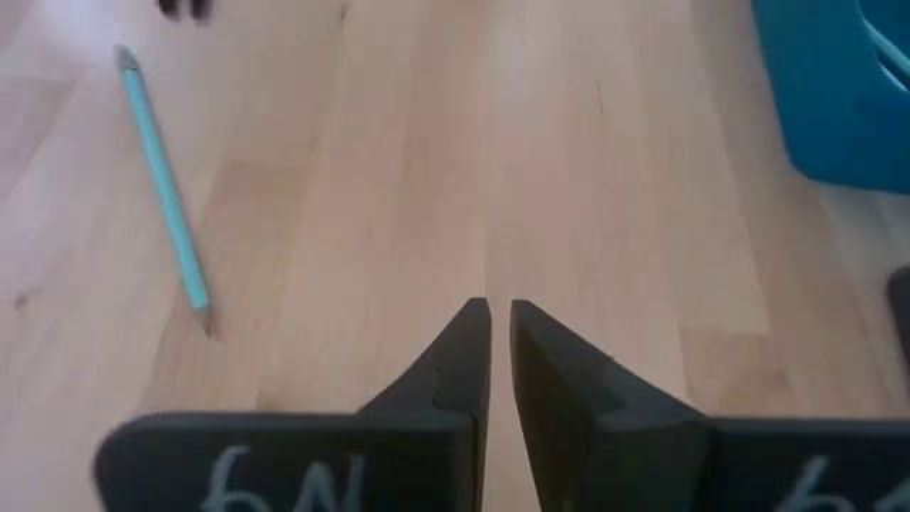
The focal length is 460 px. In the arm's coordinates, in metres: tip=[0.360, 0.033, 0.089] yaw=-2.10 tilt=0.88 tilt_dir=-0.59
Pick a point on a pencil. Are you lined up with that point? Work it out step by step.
Pencil: pixel (181, 241)
Where the gripper would land if it went straight down: (463, 411)
Gap right in the image ≈ -0.131 m
Gap up in the image ≈ 0.071 m
Image right, in the arm's axes = (cos(yaw), sin(yaw)) = (cos(-2.10), sin(-2.10)) = (-0.505, -0.863)
Image up, in the arm's axes = (-sin(yaw), cos(yaw)) = (0.863, -0.505)
Move = gap right · image right + gap up · image up = -0.131 · (-0.505, -0.863) + 0.071 · (0.863, -0.505) = (0.127, 0.077) m
New position = tip + move = (0.360, 0.033) + (0.127, 0.077) = (0.487, 0.110) m
Length of the move = √(0.127² + 0.077²) = 0.149 m
Lined up (within 0.02 m)? 0.149 ≥ 0.02, so no
